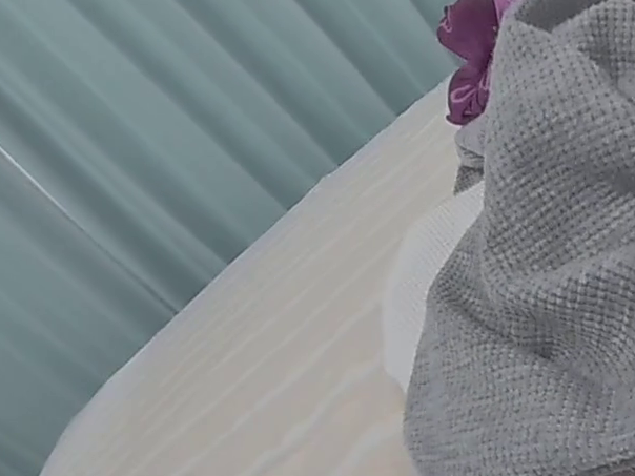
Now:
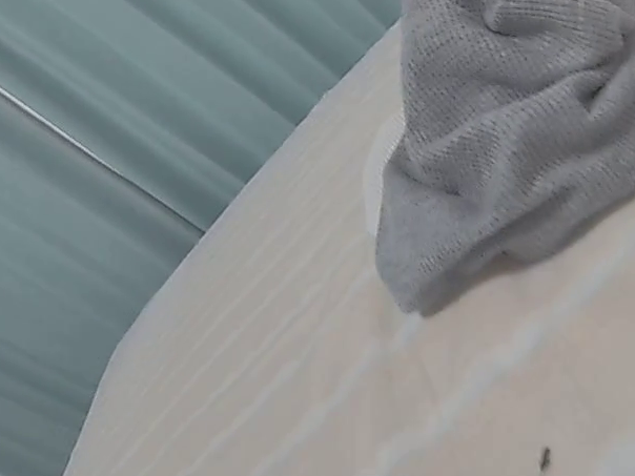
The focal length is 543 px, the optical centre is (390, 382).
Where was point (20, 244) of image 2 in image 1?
out of view
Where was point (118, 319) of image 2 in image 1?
[79, 390]
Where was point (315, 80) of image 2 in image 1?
[314, 164]
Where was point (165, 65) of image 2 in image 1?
[159, 130]
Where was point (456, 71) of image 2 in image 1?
[583, 165]
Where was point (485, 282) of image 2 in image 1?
out of view
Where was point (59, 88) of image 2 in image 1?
[46, 139]
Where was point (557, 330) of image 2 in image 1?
out of view
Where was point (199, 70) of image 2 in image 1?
[193, 140]
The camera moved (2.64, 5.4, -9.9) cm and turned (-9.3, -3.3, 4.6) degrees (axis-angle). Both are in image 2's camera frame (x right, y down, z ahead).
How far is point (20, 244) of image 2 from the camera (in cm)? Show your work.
Same point in image 1: out of view, so can't triangulate
Estimated depth: about 155.2 cm
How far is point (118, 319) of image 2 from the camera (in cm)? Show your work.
Same point in image 1: (79, 390)
Lens distortion: too large to triangulate
Estimated depth: about 179.0 cm
